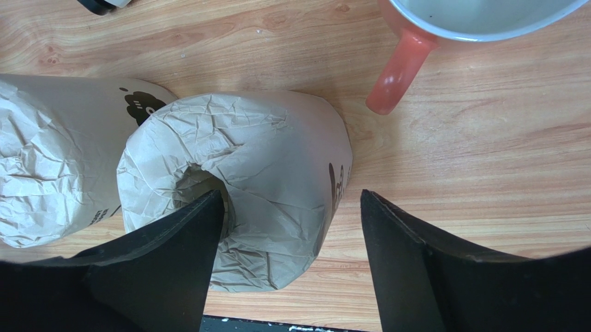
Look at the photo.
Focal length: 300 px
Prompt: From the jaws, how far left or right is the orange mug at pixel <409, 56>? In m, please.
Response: Roughly 0.049 m right for the orange mug at pixel <409, 56>.

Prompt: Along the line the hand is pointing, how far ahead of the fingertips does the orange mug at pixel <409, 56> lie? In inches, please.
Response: Around 1.2 in to go.

